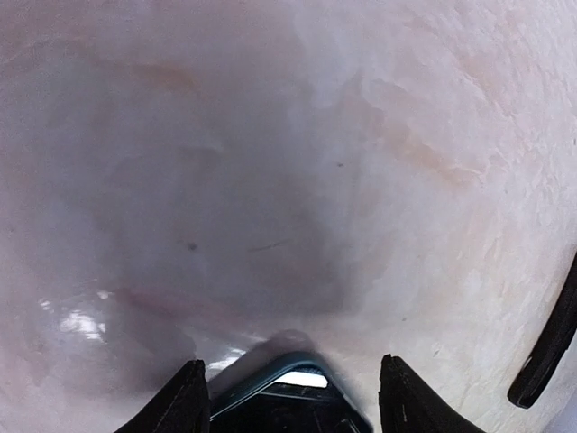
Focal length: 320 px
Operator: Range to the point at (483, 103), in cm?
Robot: About 12.2 cm.
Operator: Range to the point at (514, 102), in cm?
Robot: About 13.1 cm.
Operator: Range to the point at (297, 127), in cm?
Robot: About 9.4 cm.
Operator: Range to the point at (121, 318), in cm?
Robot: About 8.4 cm.
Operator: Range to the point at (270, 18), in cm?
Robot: About 8.4 cm.
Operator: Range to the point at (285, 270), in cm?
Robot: About 10.0 cm.
